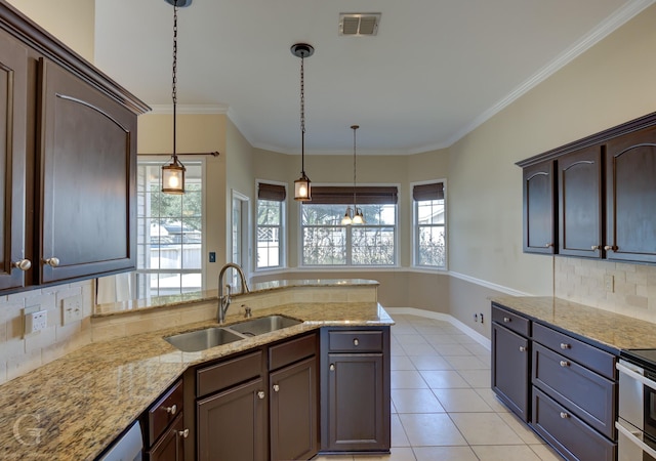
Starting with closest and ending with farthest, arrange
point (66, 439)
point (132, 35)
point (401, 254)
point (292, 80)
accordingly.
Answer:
1. point (66, 439)
2. point (132, 35)
3. point (292, 80)
4. point (401, 254)

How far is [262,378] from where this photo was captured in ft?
6.30

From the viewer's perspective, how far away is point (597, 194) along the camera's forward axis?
88.6 inches

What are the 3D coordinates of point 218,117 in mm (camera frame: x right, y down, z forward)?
(-1331, -1381, 4035)

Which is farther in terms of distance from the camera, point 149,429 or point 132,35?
point 132,35

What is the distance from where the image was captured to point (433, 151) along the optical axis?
5.80m

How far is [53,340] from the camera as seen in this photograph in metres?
1.59

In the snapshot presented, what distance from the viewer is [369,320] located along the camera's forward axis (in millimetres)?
2334

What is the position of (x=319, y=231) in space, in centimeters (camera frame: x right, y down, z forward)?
(-16, 1, 617)

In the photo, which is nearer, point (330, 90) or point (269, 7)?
point (269, 7)

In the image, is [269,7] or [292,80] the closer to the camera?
[269,7]

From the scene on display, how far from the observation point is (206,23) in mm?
2473

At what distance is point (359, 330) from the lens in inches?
89.0

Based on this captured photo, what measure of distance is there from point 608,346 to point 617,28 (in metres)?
2.30

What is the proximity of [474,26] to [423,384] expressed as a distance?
3235 mm

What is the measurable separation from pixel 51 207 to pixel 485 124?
15.2 feet

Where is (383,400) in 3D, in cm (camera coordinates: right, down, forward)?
(38, 115, 225)

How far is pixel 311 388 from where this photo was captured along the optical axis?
2.18 m

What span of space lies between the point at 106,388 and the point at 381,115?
410cm

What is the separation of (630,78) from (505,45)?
3.00 feet

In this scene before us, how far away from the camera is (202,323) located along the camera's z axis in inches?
89.4

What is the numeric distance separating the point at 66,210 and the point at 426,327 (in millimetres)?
5058

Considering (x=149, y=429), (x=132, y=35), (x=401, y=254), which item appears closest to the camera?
(x=149, y=429)
